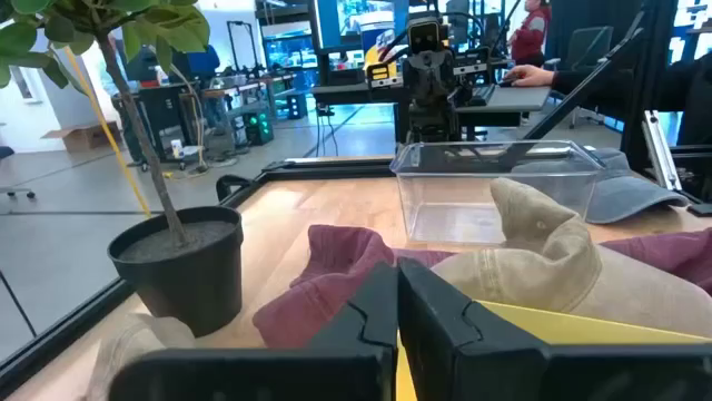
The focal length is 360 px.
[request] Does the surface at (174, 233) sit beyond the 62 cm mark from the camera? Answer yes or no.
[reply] no
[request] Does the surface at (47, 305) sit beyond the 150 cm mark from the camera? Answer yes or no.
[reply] yes
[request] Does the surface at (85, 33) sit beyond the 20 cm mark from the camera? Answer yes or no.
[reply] yes
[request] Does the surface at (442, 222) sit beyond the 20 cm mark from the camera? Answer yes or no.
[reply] yes
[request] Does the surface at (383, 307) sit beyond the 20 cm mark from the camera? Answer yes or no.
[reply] no
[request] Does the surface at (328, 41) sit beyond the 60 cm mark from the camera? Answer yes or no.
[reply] yes
